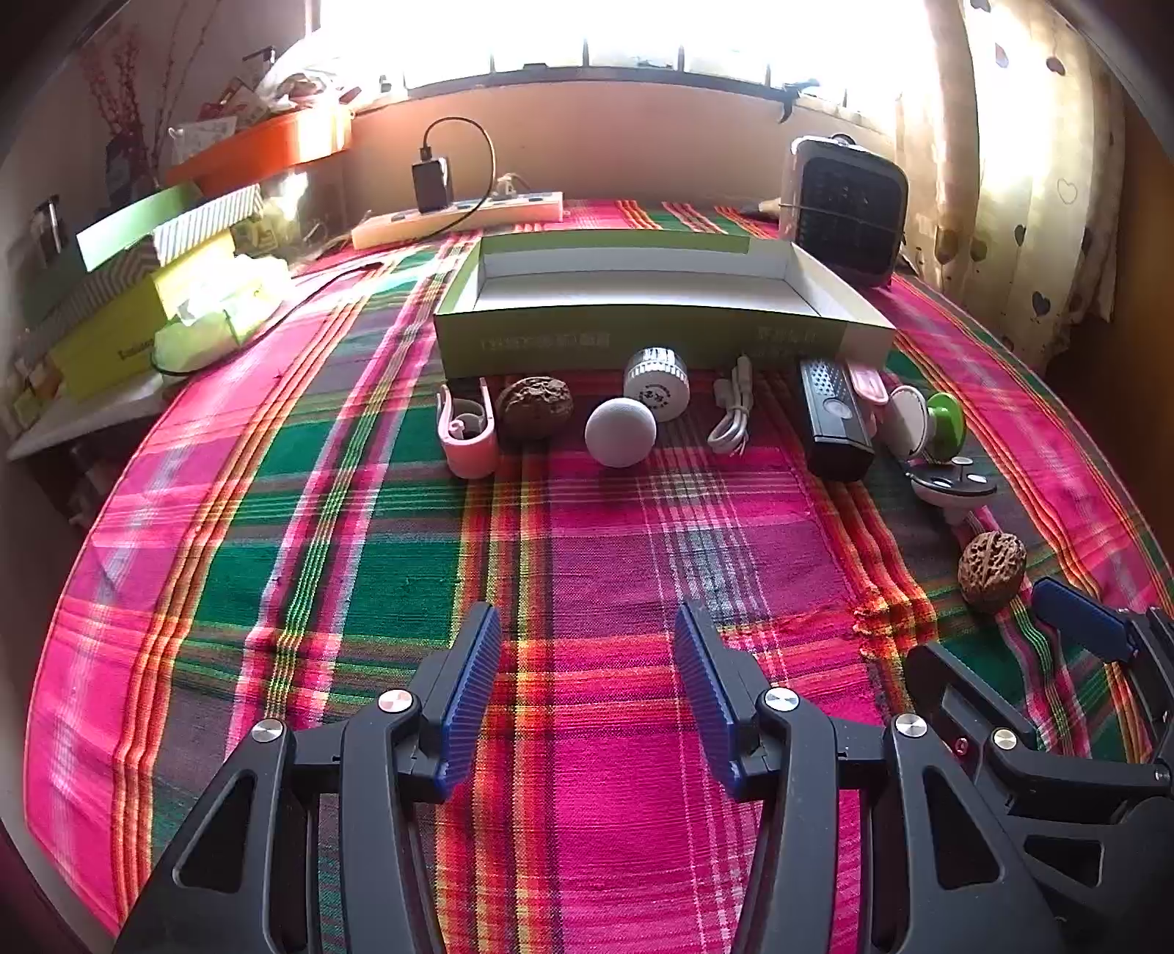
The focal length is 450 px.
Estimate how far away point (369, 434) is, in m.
0.19
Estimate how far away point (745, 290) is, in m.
0.29
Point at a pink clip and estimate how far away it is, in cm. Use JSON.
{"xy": [458, 428], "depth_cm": 16.4}
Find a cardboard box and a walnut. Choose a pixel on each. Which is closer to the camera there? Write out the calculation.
Cardboard box: pixel (674, 282), depth ≈ 29.0 cm
Walnut: pixel (532, 409), depth ≈ 16.4 cm
Depths: 16.4 < 29.0
Answer: walnut
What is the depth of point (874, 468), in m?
0.17
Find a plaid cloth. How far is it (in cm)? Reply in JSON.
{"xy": [287, 544], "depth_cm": 14.6}
